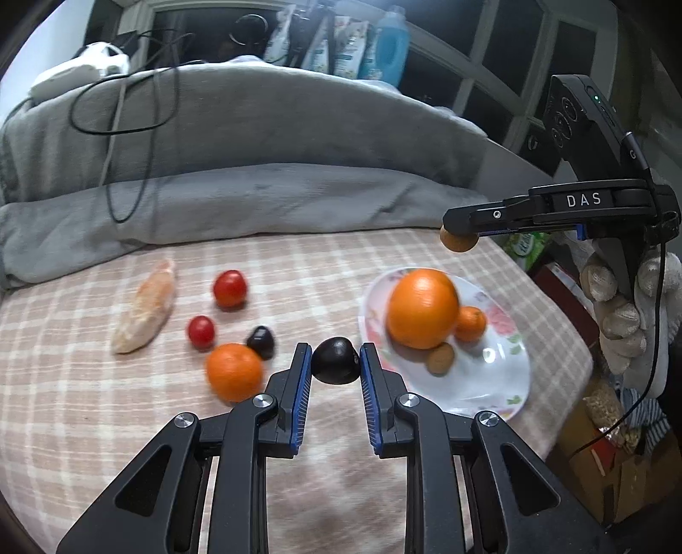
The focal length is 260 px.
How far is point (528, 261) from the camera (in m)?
0.654
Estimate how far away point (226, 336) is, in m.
0.197
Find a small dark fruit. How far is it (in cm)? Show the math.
Position in the image: (335, 362)
Edges: (330, 338), (338, 385)
Span in pixels = sqrt((338 - 330)^2 + (385 - 338)^2) = 48 px
Real span ≈ 2.2 cm
Depth = focal length * real span / span in pixels = 260 * 2.2 / 48 = 11.9 cm
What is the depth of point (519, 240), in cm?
66.4
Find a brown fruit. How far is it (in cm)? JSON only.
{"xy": [441, 358], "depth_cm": 19.8}
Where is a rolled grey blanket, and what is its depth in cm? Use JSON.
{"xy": [256, 204], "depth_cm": 27.5}
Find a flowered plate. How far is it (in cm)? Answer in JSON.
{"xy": [503, 379], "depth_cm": 19.6}
